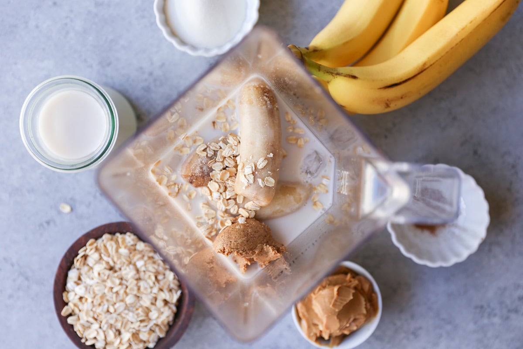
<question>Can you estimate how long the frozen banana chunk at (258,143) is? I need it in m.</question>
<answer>~0.090 meters</answer>
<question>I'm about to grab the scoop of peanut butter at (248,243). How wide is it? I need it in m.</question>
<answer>~0.050 meters</answer>
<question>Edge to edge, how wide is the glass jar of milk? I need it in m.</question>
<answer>~0.083 meters</answer>
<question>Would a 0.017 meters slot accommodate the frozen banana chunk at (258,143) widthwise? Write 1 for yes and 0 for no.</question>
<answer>0</answer>
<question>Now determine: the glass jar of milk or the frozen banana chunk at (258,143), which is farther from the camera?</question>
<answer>the glass jar of milk</answer>
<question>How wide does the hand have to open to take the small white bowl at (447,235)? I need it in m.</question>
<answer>~0.090 meters</answer>
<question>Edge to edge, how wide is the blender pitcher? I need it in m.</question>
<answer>~0.225 meters</answer>
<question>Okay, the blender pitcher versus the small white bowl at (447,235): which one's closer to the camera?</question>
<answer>the blender pitcher</answer>
